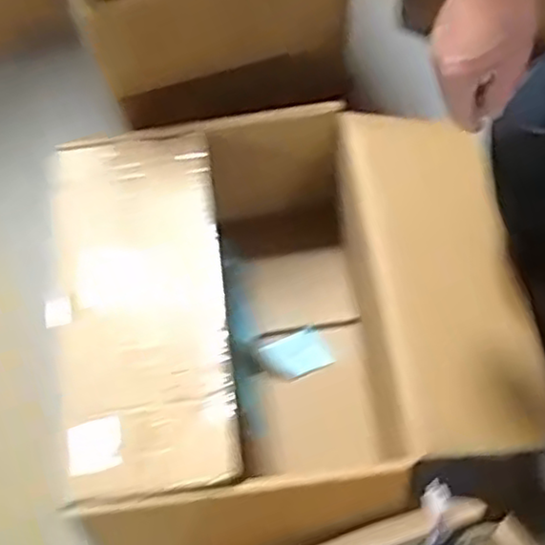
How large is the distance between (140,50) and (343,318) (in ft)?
1.749

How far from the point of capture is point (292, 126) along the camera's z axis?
1.050 m

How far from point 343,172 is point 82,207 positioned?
1.362ft

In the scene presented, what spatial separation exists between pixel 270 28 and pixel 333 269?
0.411 metres

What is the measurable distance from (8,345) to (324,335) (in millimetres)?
529

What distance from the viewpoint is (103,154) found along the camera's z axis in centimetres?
101.3

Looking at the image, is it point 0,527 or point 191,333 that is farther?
point 0,527

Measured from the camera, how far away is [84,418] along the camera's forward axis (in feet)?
2.795

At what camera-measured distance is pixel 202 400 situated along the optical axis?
33.13 inches

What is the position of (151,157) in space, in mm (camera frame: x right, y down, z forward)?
(-176, -161, 1014)

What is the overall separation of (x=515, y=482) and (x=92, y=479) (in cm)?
61.4

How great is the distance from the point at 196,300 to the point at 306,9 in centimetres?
56.4

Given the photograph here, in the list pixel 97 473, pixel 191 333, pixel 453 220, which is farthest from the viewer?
pixel 453 220

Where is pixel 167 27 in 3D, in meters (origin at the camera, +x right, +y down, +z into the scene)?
(-0.157, -0.360, 1.064)

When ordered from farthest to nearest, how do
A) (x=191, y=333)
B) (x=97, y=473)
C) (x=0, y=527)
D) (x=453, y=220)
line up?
(x=0, y=527) → (x=453, y=220) → (x=191, y=333) → (x=97, y=473)

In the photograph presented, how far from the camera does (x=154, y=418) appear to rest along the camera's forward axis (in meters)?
0.833

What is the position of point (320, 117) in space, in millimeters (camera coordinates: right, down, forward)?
(70, -226, 1054)

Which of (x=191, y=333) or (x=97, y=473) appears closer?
(x=97, y=473)

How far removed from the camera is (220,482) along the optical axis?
79.9 cm

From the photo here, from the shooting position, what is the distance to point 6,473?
1141 mm

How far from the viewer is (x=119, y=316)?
905 mm

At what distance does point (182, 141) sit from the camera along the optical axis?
1.016 meters

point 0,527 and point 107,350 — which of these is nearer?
point 107,350
